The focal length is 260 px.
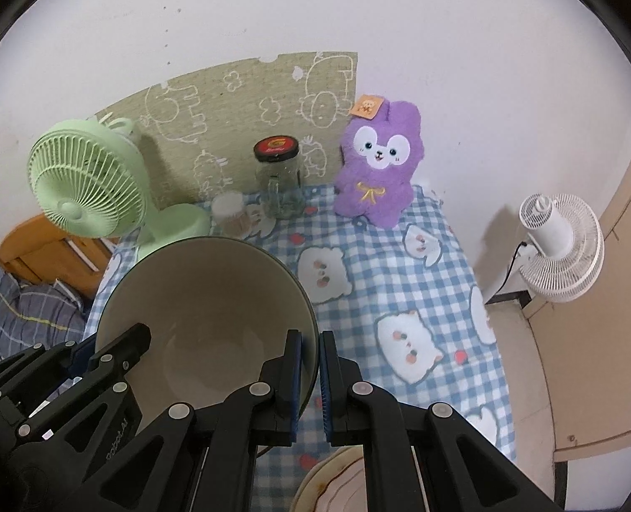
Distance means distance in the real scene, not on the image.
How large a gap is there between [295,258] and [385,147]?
0.228 m

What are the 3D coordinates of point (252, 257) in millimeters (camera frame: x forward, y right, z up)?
(139, -35, -1)

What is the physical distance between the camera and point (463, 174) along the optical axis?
0.504 m

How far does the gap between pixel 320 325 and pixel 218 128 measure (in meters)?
0.377

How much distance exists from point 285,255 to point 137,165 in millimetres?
262

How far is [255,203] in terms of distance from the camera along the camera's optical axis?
0.502 m

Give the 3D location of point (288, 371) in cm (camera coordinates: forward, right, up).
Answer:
(8.4, -0.9, -4.0)

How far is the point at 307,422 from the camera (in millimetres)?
257

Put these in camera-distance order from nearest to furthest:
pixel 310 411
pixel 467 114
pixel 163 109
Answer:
pixel 310 411, pixel 163 109, pixel 467 114

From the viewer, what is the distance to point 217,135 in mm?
411

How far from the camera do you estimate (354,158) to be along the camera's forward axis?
39.1 cm

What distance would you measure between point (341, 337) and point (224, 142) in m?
0.391

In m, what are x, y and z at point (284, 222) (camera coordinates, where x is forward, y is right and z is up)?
(0.465, -0.055, 0.061)

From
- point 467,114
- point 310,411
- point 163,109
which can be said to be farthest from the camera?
point 467,114

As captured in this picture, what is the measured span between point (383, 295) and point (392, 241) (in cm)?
11.0

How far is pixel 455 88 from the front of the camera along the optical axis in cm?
34.7

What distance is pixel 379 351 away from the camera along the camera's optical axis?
30.9cm

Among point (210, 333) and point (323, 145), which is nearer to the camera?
point (210, 333)

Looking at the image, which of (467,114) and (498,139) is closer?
(467,114)

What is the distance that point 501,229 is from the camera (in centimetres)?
65.2

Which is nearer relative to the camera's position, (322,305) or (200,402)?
(200,402)

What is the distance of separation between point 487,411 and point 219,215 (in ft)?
1.627

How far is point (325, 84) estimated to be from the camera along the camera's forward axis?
0.357m
